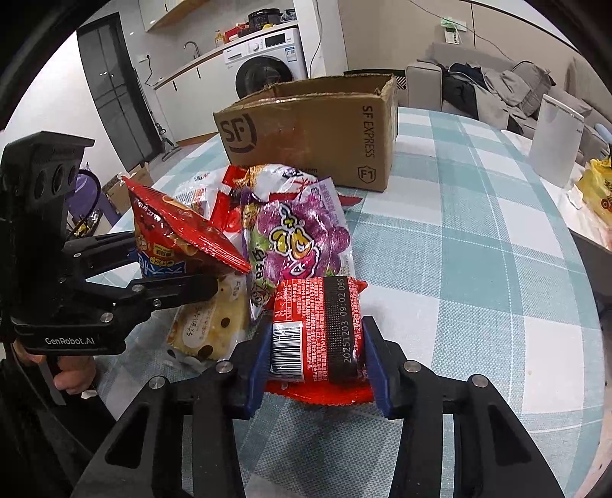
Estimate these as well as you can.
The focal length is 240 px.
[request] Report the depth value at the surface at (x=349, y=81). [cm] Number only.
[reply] 26.9
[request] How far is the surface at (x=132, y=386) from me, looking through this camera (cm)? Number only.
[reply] 13.4
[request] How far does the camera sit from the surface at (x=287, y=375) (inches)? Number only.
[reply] 3.8
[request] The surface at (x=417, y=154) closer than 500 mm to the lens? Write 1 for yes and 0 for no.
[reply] 1
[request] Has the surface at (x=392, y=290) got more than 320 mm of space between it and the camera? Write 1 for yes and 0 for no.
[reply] 0
